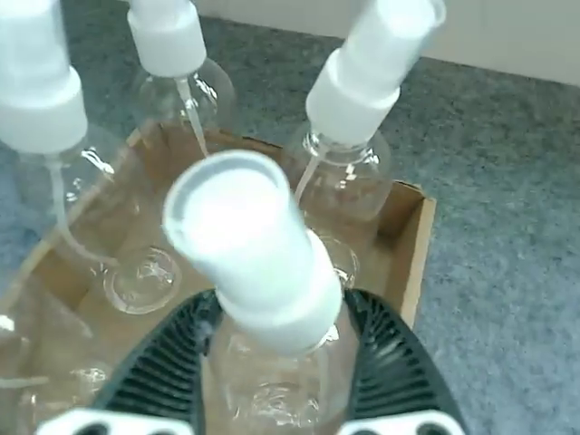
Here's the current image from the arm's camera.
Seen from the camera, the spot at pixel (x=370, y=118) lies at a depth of 4.5 inches.
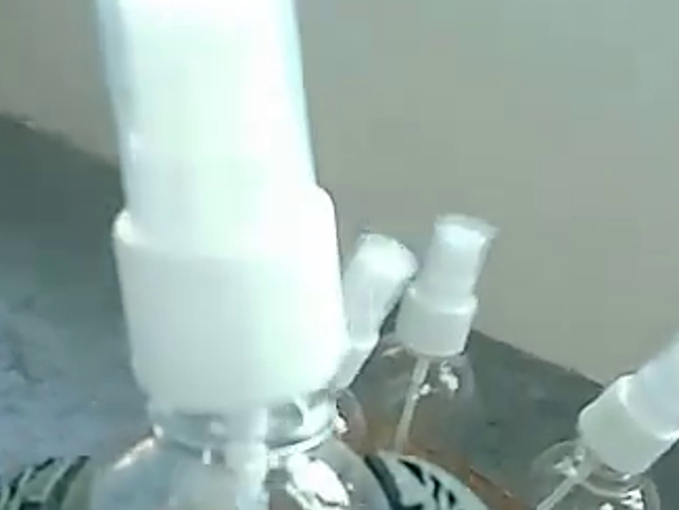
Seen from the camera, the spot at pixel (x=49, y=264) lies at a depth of 18.9 inches.
